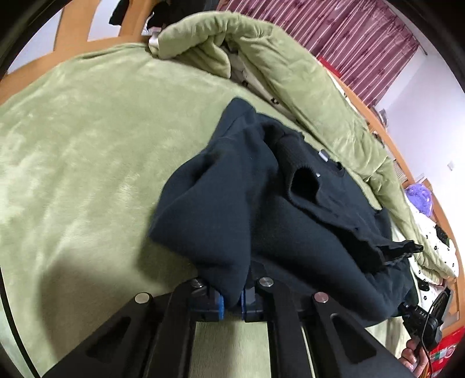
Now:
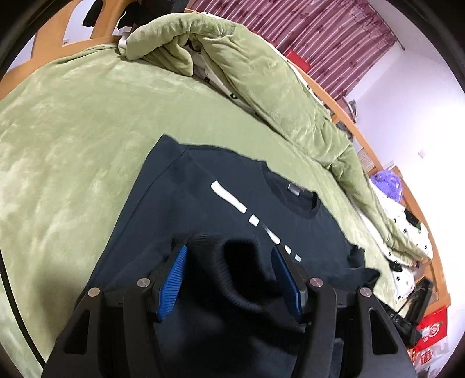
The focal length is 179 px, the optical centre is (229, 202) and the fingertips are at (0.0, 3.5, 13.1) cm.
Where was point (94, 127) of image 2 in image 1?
[124, 122]
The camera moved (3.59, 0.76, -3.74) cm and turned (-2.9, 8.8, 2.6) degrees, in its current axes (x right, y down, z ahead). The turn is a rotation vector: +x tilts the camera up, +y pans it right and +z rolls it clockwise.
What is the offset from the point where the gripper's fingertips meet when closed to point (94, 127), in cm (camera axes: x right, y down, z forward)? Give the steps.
Same point in image 1: (124, 122)
Lens distortion: too large to triangulate
Estimated depth ≈ 18.8 cm
Right of the camera ≈ -19.6 cm
Down from the camera ≈ -10.8 cm
From the fingertips = (right, down, depth) - fingertips = (-19.6, -10.8, 18.8) - (0.0, 3.5, 13.1) = (-19.6, -14.3, 5.7) cm
Would the fingertips close on that exact spot? no
